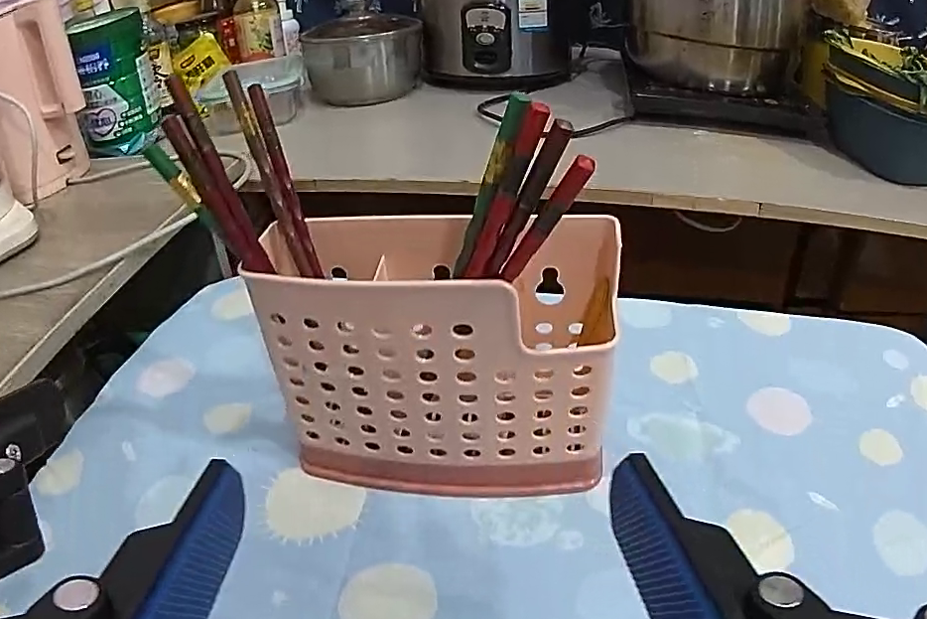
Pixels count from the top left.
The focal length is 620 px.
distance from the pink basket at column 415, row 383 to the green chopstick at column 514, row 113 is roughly 143 mm
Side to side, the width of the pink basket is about 176 mm.
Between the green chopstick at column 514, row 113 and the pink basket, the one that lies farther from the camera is the pink basket.
